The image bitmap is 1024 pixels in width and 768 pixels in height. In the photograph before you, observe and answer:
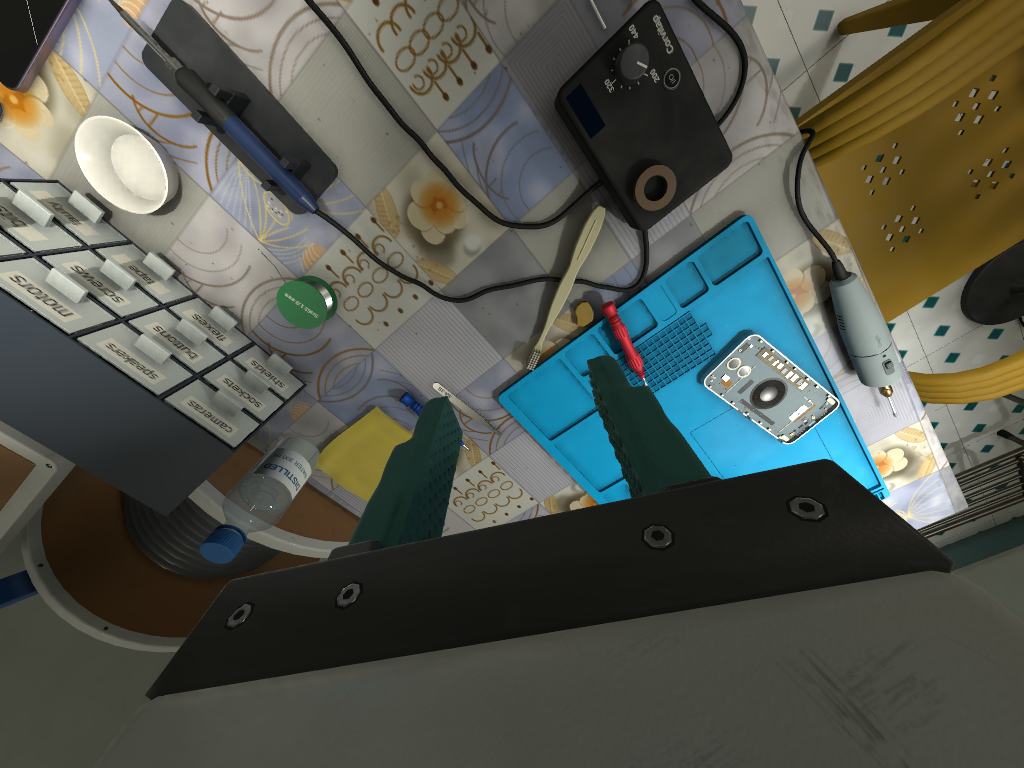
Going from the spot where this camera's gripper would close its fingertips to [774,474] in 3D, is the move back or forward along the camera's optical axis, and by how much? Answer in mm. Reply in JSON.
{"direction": "back", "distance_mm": 94}

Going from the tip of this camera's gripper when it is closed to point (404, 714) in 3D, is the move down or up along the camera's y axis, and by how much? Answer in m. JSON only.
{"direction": "down", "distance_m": 0.033}

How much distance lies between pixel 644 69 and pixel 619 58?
19 millimetres

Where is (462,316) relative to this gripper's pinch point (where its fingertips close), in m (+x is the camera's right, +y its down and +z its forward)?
(-0.057, -0.078, 0.244)

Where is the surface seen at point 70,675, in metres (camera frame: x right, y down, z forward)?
(-1.285, 0.848, 1.082)

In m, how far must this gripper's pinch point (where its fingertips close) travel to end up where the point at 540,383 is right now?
0.28

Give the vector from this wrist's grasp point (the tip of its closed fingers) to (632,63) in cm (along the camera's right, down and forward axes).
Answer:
(8.1, -23.1, 10.9)

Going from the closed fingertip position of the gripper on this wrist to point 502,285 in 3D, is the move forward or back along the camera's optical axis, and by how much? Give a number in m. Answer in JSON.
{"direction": "forward", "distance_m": 0.225}

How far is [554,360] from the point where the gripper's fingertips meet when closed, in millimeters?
264

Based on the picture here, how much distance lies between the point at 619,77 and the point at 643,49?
2.0 centimetres

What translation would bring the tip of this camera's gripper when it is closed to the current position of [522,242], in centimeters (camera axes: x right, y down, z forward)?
(0.6, -14.4, 21.0)

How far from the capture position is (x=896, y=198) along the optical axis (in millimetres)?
623

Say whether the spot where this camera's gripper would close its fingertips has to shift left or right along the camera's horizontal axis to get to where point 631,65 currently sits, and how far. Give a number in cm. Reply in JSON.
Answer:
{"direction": "right", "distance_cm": 8.0}

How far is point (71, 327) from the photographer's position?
28.0 cm

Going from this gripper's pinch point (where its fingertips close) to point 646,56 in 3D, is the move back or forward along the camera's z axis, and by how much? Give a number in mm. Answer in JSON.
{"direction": "forward", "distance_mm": 107}

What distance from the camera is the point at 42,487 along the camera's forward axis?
0.37 metres

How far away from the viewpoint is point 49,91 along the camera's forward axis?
31.0cm

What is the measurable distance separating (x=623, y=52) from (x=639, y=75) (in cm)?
1.8

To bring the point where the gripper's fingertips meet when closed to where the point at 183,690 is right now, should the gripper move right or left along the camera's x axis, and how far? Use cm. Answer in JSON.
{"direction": "left", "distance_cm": 5.3}

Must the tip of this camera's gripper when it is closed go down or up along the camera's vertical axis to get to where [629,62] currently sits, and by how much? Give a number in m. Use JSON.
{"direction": "up", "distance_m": 0.232}
